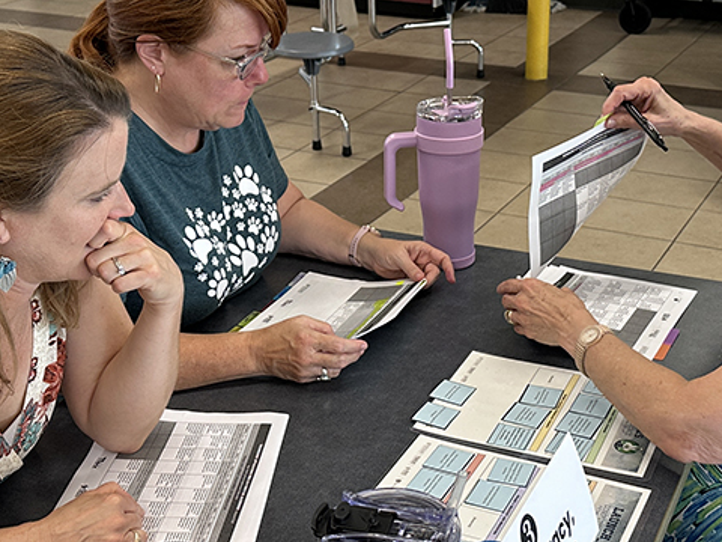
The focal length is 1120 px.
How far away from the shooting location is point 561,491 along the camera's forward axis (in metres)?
1.05

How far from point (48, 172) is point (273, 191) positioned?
0.86m

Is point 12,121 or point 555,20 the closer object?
point 12,121

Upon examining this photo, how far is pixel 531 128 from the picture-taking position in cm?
527

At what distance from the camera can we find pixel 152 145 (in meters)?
1.84

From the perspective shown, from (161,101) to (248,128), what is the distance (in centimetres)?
26

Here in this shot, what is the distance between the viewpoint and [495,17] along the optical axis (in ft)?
24.3

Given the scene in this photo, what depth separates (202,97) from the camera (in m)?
1.84

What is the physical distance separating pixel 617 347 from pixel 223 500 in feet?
1.85

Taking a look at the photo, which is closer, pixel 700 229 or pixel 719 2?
pixel 700 229

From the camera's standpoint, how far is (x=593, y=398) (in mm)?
1539

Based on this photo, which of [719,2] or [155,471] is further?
[719,2]

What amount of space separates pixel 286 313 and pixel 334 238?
262 millimetres

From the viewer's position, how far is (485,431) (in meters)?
1.45

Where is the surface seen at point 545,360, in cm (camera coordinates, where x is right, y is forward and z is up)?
(27, 164, -13)

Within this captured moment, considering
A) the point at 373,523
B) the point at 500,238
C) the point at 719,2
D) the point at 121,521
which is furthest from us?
the point at 719,2

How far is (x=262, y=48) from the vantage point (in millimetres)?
1904

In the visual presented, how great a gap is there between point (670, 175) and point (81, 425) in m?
3.70

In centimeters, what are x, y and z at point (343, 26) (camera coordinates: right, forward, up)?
(-9, 596, 130)

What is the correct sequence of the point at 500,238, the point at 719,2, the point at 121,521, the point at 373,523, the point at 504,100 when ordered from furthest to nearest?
the point at 719,2 > the point at 504,100 > the point at 500,238 > the point at 121,521 > the point at 373,523

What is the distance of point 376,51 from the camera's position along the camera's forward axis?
21.9 ft

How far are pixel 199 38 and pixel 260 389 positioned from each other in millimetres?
606

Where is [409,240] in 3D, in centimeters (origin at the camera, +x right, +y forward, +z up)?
(9, 198, 5)
